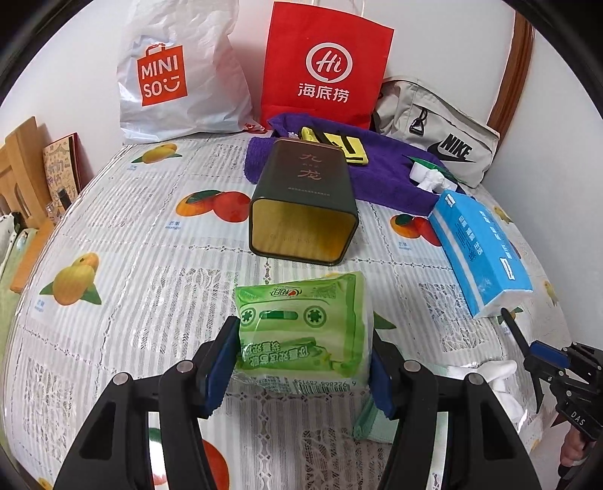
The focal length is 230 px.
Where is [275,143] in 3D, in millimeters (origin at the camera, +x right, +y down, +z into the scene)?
(-23, -122, 216)

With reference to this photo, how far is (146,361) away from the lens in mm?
123

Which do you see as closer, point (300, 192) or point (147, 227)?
point (300, 192)

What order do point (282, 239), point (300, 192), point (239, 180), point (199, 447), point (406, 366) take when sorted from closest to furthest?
point (199, 447) → point (406, 366) → point (300, 192) → point (282, 239) → point (239, 180)

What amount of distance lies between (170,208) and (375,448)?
0.284m

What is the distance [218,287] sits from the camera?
172mm

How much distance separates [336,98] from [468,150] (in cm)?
32.3

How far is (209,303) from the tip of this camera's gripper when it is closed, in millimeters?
73

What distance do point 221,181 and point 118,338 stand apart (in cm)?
20.9

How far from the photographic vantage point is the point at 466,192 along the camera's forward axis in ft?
1.342

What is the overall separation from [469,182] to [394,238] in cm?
40.6

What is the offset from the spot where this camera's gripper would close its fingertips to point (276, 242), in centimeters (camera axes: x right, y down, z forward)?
(-1.7, -5.0, 5.6)

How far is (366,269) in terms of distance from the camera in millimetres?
208

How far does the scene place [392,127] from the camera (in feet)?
1.345

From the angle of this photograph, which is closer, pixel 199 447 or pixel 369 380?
pixel 199 447

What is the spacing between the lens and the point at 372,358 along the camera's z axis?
86 millimetres

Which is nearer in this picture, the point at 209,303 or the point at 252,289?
the point at 252,289

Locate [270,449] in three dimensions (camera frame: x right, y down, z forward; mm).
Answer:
(-17, 112, 105)

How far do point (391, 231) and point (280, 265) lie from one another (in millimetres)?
140

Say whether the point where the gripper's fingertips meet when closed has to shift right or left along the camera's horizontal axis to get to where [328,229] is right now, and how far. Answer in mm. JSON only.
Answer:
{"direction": "right", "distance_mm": 23}

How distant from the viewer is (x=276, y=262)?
0.649ft

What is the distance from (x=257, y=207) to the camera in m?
0.161

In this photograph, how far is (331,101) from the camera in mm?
363

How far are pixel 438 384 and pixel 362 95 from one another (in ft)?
1.550

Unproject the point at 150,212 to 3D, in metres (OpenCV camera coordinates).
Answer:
(-0.160, -0.054, 0.212)

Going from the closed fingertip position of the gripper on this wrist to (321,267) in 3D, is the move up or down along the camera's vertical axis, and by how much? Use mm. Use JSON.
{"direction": "up", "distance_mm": 30}

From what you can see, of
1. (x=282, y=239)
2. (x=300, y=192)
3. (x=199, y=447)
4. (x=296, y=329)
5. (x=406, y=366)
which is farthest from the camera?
(x=282, y=239)
